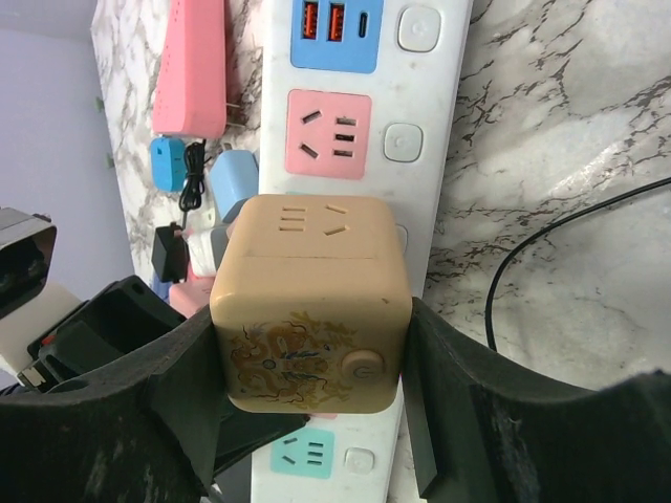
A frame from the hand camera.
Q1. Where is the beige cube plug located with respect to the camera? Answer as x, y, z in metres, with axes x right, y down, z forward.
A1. (-0.007, 0.012, 0.108)

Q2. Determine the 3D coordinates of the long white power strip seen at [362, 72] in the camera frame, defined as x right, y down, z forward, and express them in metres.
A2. (0.008, -0.063, 0.142)

